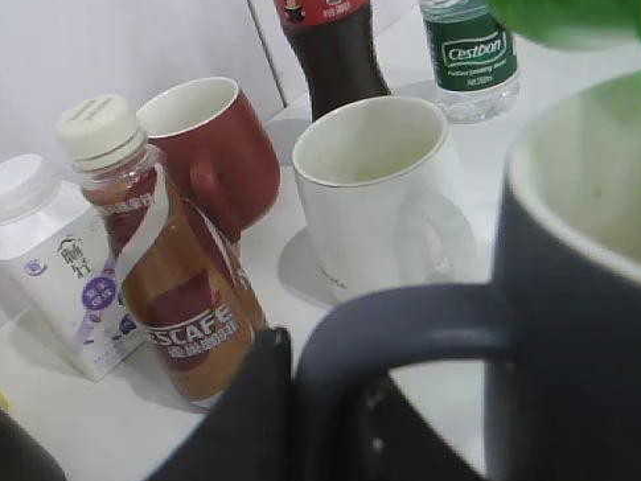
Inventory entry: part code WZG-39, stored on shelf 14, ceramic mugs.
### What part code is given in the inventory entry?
WZG-39

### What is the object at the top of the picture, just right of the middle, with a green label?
It is a clear plastic water bottle.

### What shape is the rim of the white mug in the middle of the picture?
Round

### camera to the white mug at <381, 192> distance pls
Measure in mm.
300

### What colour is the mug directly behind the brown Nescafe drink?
The mug is red.

